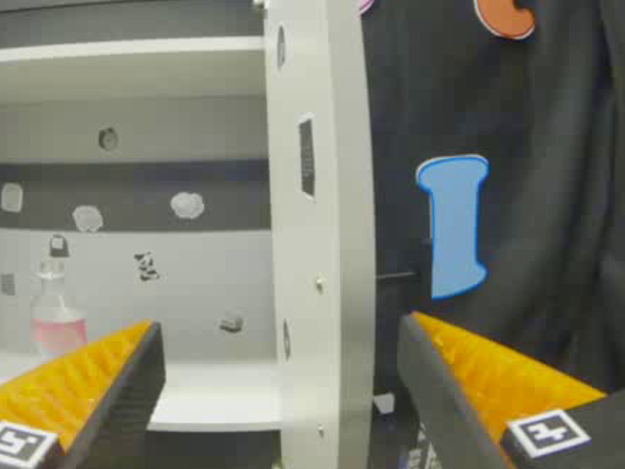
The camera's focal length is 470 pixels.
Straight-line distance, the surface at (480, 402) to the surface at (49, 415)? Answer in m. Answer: 0.105 m
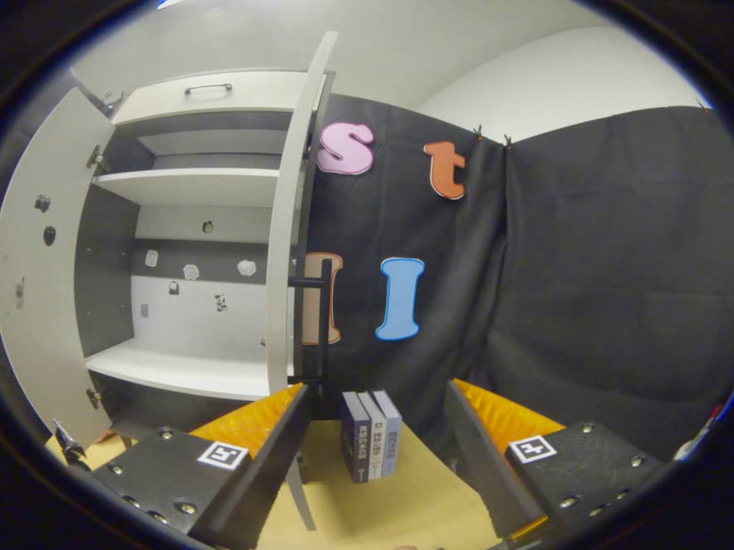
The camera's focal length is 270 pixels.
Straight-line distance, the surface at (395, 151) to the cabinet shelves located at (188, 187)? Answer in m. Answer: 0.665 m
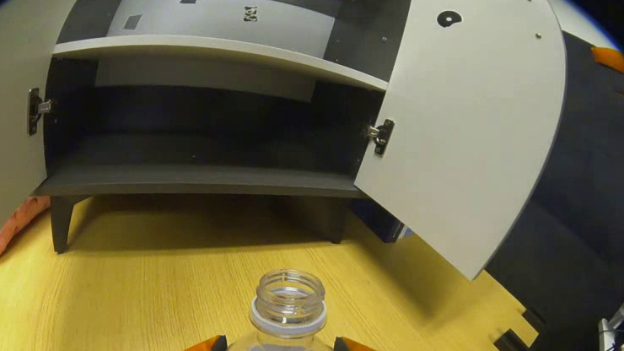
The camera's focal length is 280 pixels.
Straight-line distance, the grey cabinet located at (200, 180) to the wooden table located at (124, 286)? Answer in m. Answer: 0.164 m
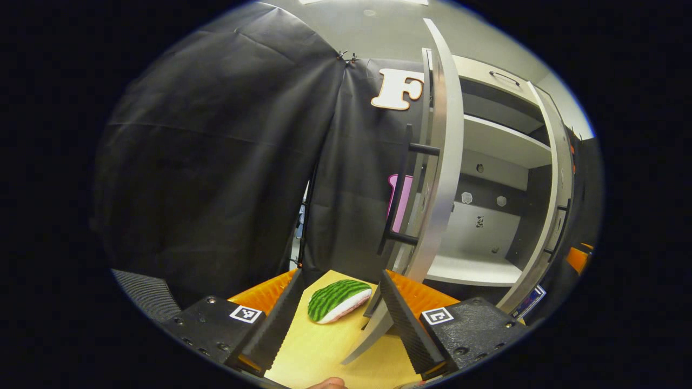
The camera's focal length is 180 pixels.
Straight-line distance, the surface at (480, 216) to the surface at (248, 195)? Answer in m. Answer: 0.807 m
